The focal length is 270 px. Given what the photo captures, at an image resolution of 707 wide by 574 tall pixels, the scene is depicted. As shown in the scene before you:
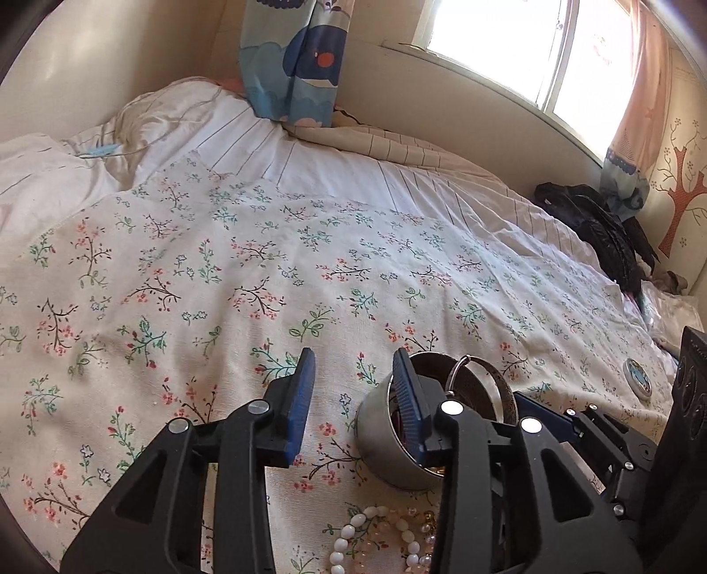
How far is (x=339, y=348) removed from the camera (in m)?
0.22

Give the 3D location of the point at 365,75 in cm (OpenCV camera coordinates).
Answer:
(5.3, -75.5, 75.4)

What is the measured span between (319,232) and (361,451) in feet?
0.91

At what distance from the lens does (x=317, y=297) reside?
25.7 cm

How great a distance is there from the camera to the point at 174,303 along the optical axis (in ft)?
0.66

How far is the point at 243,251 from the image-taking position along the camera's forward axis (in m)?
0.30

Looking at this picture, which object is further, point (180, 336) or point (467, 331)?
point (467, 331)

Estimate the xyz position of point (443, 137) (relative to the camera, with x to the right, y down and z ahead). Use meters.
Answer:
(0.350, -0.564, 0.873)

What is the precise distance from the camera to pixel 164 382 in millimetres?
160

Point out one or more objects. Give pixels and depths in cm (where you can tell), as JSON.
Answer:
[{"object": "small round lid", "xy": [638, 375]}, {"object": "flowered bedspread", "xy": [264, 274], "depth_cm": 26.1}, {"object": "pearl bracelet", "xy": [376, 538]}]

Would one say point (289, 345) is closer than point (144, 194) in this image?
Yes

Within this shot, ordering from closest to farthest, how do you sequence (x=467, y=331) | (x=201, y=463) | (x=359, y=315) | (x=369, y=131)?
(x=201, y=463) < (x=359, y=315) < (x=467, y=331) < (x=369, y=131)

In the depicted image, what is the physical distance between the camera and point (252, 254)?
294 mm

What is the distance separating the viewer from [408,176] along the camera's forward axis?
666 millimetres

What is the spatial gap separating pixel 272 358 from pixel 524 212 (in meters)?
0.80

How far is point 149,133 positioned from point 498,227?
0.81 metres

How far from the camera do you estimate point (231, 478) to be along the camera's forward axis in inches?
1.90

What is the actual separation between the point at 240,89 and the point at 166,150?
0.40 meters
